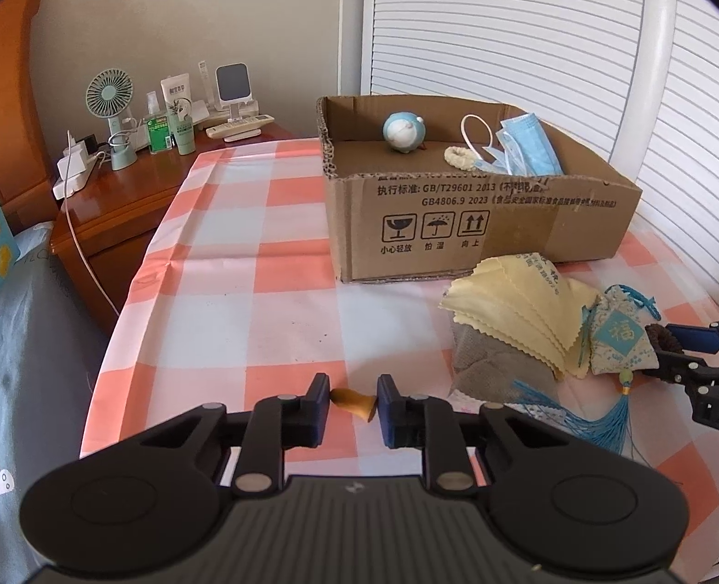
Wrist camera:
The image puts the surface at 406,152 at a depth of 357 millimetres.
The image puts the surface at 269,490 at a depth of 55 millimetres.
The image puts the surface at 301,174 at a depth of 340 millimetres.
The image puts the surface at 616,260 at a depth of 256 millimetres.
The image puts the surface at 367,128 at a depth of 376 millimetres.
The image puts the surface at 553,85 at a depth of 432 millimetres.
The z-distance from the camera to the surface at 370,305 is 212 millimetres.
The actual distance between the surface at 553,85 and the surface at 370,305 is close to 528 millimetres.
